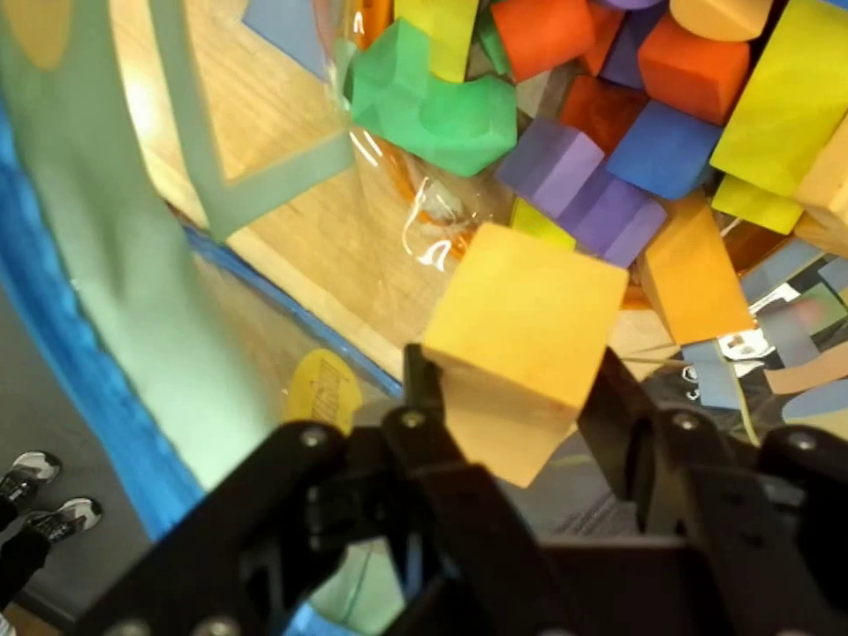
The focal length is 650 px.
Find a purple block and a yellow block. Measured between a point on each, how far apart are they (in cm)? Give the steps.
Purple block: pixel (553, 163), depth ≈ 29.2 cm
Yellow block: pixel (805, 98), depth ≈ 24.4 cm
Offset across the image ≈ 8.4 cm
Depth offset = 29.2 − 24.4 = 4.8 cm
Total distance = √(offset across the image² + depth offset²) = √(8.4² + 4.8²) = 9.7 cm
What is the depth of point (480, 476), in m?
0.100
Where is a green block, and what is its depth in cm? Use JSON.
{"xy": [438, 116], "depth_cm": 31.9}
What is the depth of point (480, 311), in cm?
14.5
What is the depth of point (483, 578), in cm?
7.7
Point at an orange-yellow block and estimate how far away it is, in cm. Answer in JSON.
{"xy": [526, 310], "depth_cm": 14.5}
